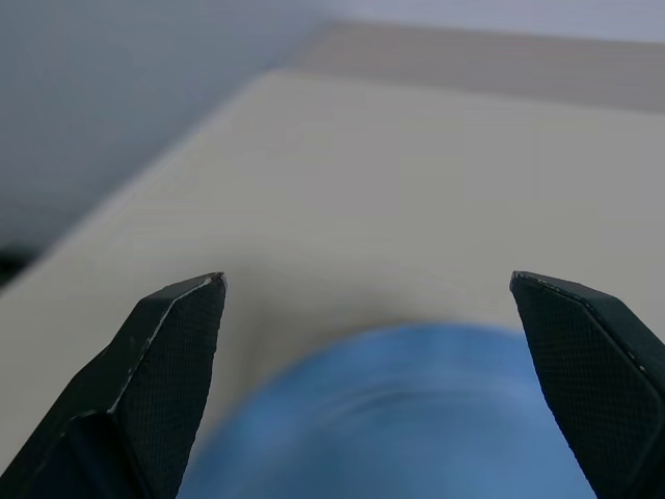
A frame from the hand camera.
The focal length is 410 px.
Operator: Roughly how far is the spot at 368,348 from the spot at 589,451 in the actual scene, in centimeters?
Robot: 8 centimeters.
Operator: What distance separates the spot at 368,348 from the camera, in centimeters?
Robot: 15 centimeters.
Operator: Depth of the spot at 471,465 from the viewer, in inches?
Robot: 5 inches.
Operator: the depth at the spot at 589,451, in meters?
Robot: 0.07 meters.
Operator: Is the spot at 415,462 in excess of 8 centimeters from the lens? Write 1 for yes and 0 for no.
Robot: 1
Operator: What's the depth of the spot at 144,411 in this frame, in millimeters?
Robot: 62 millimeters.
